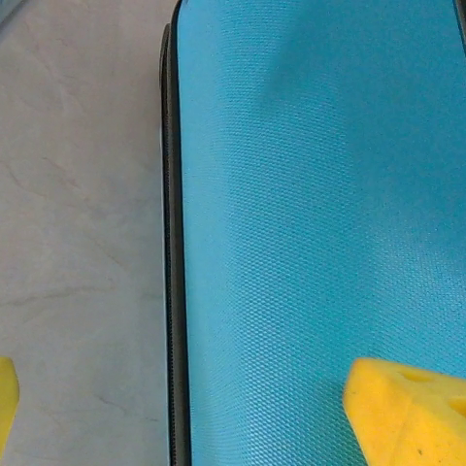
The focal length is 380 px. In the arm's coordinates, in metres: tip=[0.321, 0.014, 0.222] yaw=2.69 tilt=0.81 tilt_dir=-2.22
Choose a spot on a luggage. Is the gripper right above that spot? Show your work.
Luggage: pixel (274, 213)
Where the gripper would land: (128, 370)
Error right in the picture ≈ 0.035 m
Error up in the picture ≈ 0.051 m
Picture right, in the arm's axes = (cos(yaw), sin(yaw)) = (cos(2.69), sin(2.69)) = (-0.900, 0.436)
Picture up, in the arm's axes = (-sin(yaw), cos(yaw)) = (-0.436, -0.900)
Move = error right × picture right + error up × picture up = 0.035 × (-0.900, 0.436) + 0.051 × (-0.436, -0.900) = (-0.054, -0.031) m
Target = tip + move = (0.321, 0.014) + (-0.054, -0.031) = (0.267, -0.017) m
Distance to move = √((-0.054)² + (-0.031)²) = 0.062 m
Lined up (within 0.02 m)? 0.062 ≥ 0.02, so no
